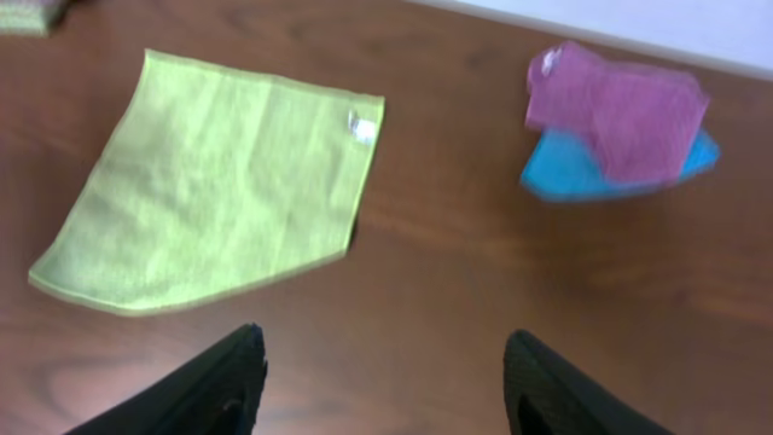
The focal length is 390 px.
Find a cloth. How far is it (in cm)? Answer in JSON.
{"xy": [213, 210], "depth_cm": 43.0}
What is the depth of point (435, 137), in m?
0.48
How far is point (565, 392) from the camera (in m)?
0.07
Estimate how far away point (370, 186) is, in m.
0.45
